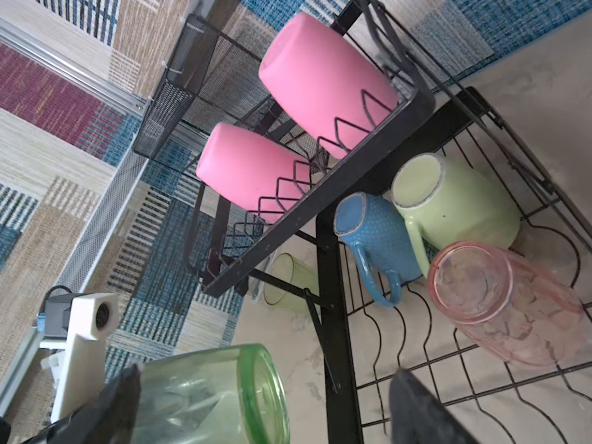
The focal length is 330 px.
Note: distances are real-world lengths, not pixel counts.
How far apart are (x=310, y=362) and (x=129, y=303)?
455mm

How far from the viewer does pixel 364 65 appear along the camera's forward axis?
26.4 cm

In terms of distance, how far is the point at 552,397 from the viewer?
11.68 inches

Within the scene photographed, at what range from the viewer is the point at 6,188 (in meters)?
0.625

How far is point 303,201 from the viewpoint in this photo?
243mm

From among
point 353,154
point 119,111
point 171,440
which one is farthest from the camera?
point 119,111

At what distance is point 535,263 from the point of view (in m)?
0.340

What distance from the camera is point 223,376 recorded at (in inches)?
7.31

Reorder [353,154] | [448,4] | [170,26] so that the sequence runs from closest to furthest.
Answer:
[353,154]
[448,4]
[170,26]

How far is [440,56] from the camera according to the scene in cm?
52.3

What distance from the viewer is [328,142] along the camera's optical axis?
287 mm

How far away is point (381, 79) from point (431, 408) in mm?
246

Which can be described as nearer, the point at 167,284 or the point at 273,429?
the point at 273,429

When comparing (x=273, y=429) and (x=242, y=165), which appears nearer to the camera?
(x=273, y=429)

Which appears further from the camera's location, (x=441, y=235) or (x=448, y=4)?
(x=448, y=4)

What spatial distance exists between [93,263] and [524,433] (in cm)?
72.3

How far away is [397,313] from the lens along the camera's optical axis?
0.438 m

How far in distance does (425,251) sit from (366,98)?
17.4cm

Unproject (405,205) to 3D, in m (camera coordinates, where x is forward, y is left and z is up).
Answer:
(0.336, -0.106, 0.017)

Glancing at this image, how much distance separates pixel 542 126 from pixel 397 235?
0.198 m

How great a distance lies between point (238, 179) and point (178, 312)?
59.7 cm

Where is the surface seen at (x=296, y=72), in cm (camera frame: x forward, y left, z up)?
(24.8, 0.1, 10.8)

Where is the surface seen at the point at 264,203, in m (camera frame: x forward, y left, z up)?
(0.333, 0.034, 0.019)
